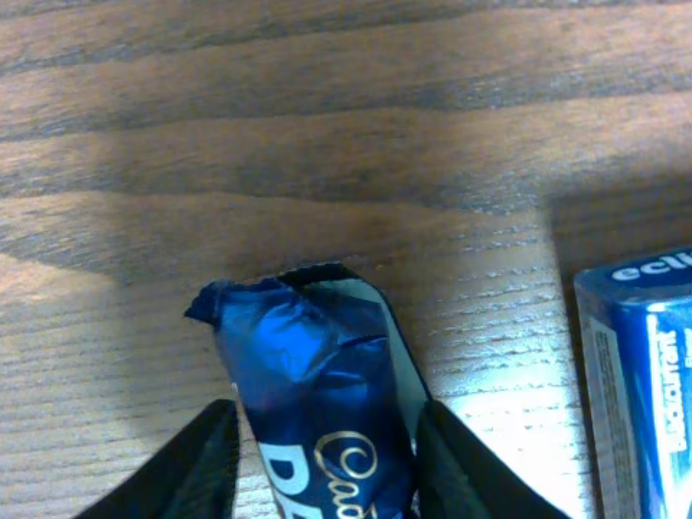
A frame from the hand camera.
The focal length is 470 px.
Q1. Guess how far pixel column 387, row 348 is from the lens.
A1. around 7.6 centimeters

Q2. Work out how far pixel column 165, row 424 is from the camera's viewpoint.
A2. around 10.4 centimeters

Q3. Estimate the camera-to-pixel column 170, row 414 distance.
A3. around 10.3 centimeters

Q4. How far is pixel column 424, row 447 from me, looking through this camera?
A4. around 8.3 centimeters

